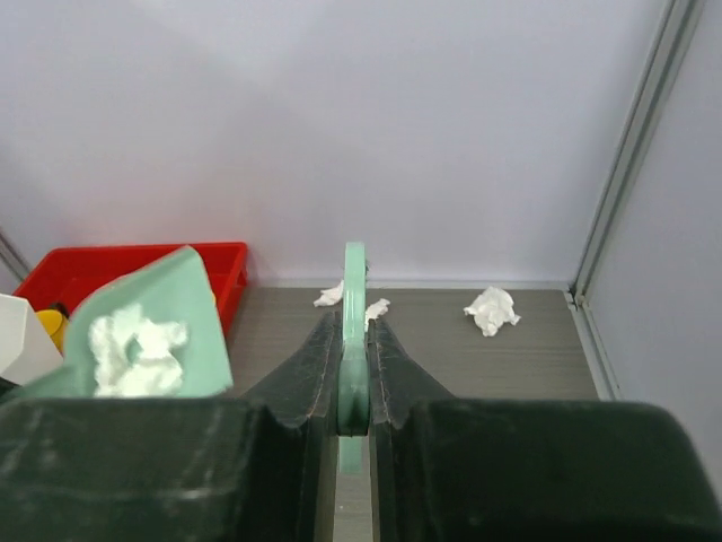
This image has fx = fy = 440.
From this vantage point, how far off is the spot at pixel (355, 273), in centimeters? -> 12.4 cm
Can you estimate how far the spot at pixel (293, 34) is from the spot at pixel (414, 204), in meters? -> 0.331 m
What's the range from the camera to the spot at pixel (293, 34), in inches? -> 24.0 in
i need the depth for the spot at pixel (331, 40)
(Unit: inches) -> 24.0 in
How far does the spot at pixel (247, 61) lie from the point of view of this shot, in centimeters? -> 64.1 cm
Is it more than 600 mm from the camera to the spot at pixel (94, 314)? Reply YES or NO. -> NO
